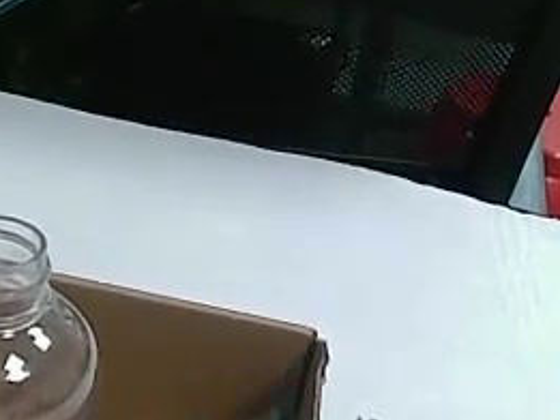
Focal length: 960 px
What's the depth to the box at (192,356)?
a: 18.5 cm
b: 33.4 cm
b
how far is the surface at (121,99) from the surface at (443,341) in real life
a: 34.1 cm
b: 48.0 cm
b
What is the true 3D distance from the box at (192,356) to the surface at (157,348)?
1.2 cm.
Tell me: the surface at (161,309) or the surface at (61,206), which is nearer the camera?
a: the surface at (161,309)
b: the surface at (61,206)
a
So how far away from us is the surface at (121,99) in this picture?
a: 17.5 cm
b: 38.5 cm
c: 8.0 cm
d: 84.8 cm
d
Say the depth of the surface at (22,183).
a: 99.1 cm
b: 49.4 cm
c: 70.0 cm
b
Are the camera and the surface at (451,337) separated by more than 20 cm?
a: No
b: Yes
b
So which is further, the surface at (157,348) or the surface at (443,341)?
a: the surface at (443,341)
b: the surface at (157,348)
a
